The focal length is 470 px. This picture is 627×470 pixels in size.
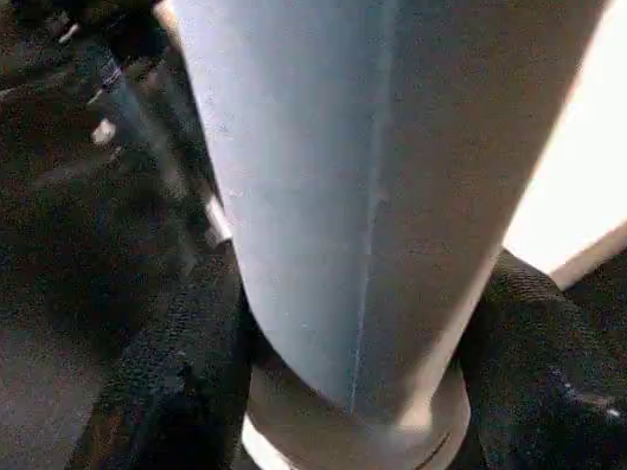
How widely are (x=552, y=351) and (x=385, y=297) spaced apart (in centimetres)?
2.7

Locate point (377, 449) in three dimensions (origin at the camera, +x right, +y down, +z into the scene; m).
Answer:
(0.013, 0.043, 0.095)

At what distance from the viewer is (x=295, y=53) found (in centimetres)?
4.4

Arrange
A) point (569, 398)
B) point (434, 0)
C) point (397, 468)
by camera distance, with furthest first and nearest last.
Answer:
point (397, 468) → point (569, 398) → point (434, 0)

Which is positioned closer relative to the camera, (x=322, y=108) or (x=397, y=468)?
(x=322, y=108)

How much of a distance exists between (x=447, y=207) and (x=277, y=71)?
2.5cm

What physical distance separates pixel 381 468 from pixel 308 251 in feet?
0.190

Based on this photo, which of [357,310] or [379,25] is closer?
[379,25]

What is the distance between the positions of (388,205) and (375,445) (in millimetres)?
61

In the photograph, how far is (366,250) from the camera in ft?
0.194

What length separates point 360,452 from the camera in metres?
0.095

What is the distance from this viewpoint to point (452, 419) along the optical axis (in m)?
0.098

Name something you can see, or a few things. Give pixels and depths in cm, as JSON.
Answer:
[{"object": "tube", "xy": [378, 146], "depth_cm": 4.9}]

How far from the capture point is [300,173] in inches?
2.10

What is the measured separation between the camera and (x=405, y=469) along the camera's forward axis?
9.5 cm

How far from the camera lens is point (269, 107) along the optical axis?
0.160 feet

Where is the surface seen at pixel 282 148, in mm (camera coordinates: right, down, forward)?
(-3, -10, 52)

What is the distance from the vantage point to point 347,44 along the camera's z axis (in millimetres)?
42
